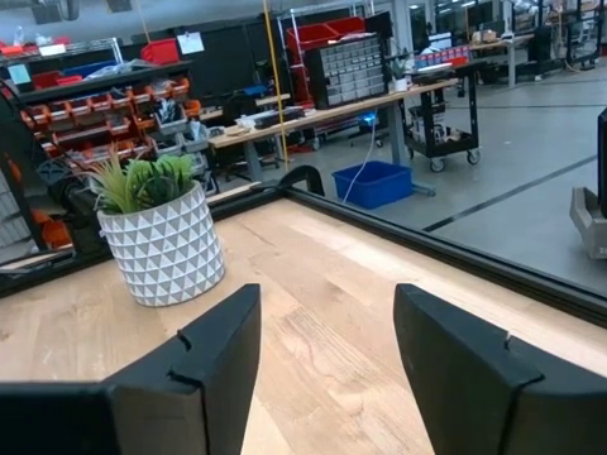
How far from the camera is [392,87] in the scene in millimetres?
2726

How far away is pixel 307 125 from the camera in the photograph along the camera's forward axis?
239.7 centimetres

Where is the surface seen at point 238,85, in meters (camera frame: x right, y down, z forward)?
(-0.582, -1.263, 3.605)

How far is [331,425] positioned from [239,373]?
238mm

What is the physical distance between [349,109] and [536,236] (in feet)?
4.094

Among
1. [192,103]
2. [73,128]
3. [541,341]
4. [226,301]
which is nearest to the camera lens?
[226,301]

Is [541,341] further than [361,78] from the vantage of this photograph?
No

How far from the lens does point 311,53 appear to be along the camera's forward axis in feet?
8.066

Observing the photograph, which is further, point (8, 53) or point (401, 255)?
point (8, 53)

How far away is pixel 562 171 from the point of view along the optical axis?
2744mm

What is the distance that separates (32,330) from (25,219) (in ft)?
7.131

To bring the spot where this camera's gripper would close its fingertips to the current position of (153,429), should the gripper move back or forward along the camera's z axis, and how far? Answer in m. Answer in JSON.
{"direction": "back", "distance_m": 0.067}

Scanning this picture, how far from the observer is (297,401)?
313 mm

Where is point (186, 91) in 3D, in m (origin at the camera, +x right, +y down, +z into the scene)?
(-0.608, -0.705, 2.090)

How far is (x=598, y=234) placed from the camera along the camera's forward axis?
167.6 cm

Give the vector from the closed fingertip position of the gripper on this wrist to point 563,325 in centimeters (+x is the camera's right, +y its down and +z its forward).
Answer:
(20.2, 6.0, 22.5)

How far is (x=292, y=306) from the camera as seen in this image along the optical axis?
43.8 cm

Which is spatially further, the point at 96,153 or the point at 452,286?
the point at 96,153

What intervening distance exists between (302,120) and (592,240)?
5.032 ft

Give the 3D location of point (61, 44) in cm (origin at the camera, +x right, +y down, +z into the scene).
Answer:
(-199.7, -150.6, 325.8)

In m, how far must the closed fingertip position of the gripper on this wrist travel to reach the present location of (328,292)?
0.344

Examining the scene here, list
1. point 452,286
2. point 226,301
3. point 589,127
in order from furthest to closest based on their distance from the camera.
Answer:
point 589,127 > point 452,286 > point 226,301

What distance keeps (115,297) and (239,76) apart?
339.5cm

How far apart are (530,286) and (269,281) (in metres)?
0.276

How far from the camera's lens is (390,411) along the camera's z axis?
28.9 centimetres

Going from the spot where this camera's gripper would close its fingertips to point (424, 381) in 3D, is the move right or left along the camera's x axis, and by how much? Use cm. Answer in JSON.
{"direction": "right", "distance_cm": 2.0}

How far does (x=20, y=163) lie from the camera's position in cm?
58.5
